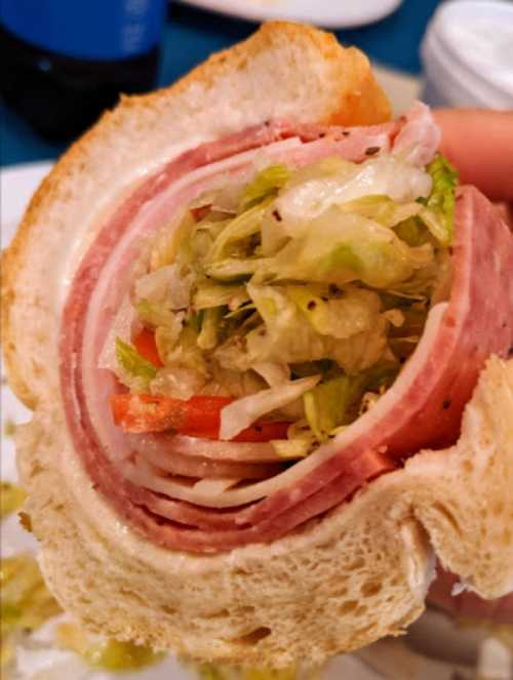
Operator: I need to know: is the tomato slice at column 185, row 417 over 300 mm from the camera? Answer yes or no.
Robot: no
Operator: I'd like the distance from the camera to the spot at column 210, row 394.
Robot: Maybe 20.8 cm.
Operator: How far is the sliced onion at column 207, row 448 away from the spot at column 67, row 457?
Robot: About 3.5 cm.
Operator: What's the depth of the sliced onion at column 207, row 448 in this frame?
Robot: It's roughly 20.8 cm from the lens.
